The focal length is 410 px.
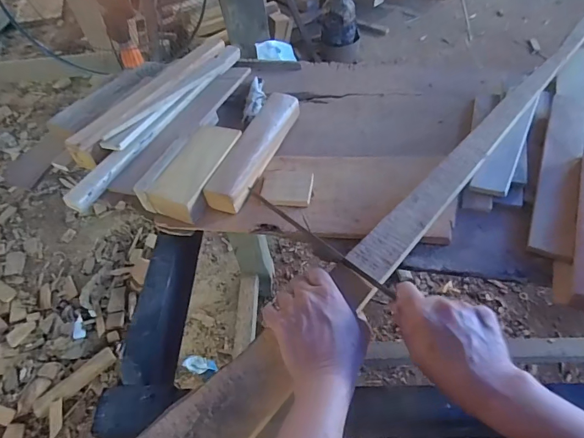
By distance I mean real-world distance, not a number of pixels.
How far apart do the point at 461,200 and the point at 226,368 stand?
344 millimetres

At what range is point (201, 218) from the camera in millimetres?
547

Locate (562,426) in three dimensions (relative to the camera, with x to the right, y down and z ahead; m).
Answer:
(0.197, 0.151, 0.295)

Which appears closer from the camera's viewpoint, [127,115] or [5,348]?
[127,115]

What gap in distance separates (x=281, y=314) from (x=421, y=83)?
1.626 feet

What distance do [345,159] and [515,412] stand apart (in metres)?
0.368

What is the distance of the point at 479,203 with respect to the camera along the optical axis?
1.671ft

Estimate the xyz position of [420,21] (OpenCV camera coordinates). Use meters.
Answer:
(0.702, -1.081, 2.224)

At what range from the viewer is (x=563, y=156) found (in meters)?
0.519

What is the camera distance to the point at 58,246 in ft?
4.856

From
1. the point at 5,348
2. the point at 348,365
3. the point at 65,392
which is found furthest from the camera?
the point at 5,348

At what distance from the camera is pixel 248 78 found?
72.5 centimetres

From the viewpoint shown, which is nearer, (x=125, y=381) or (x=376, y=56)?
(x=125, y=381)

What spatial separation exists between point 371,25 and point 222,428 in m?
2.230

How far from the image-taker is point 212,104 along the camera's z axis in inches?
26.50

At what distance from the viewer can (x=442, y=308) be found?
359mm

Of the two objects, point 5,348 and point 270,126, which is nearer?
point 270,126

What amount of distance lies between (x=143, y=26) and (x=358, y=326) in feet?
5.677

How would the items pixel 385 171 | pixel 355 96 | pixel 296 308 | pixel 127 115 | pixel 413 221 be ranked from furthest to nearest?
pixel 355 96, pixel 127 115, pixel 385 171, pixel 413 221, pixel 296 308

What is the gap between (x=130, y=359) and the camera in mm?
448

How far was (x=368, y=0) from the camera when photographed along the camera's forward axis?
84.15 inches

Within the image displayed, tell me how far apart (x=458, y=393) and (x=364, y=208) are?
0.248 meters

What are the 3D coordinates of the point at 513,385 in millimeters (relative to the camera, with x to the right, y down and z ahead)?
(173, 130, 317)
